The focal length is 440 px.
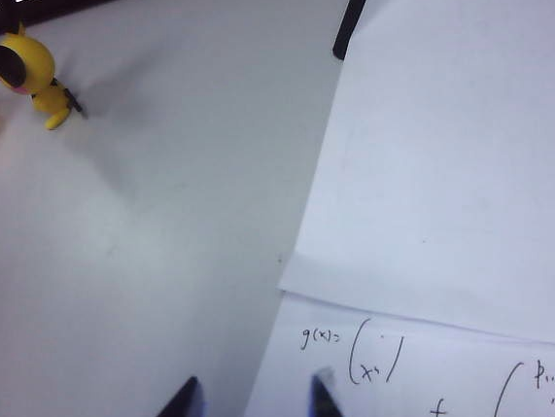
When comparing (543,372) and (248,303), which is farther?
(248,303)

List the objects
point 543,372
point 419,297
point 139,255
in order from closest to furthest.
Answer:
point 543,372
point 419,297
point 139,255

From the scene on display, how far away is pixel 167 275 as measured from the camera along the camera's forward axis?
19.0 centimetres

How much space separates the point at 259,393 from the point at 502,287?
91mm

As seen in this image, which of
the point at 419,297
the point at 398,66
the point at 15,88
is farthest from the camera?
the point at 15,88

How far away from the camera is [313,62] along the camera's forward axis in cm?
24.5

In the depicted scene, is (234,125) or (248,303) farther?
(234,125)

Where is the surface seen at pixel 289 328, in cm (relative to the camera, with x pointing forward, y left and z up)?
(16.2, -0.4, -4.4)

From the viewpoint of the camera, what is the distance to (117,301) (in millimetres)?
189

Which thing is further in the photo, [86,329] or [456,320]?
[86,329]

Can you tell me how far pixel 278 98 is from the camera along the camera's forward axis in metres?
0.236

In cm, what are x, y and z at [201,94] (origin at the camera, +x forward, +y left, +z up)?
(25.5, 4.3, 6.5)

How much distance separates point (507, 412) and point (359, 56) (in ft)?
0.593

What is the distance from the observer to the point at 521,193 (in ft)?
0.549

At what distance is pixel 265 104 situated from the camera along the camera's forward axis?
0.236 m

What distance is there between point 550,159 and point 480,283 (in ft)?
0.204

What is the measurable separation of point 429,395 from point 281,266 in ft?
0.231

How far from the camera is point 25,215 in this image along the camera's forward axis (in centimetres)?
23.4

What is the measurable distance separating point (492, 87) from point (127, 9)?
0.266 meters

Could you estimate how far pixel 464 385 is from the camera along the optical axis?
136mm

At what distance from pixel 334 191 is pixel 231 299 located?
0.063 m

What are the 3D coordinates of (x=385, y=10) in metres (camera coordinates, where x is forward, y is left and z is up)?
(0.254, -0.062, 0.114)

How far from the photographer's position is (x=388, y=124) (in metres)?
0.205
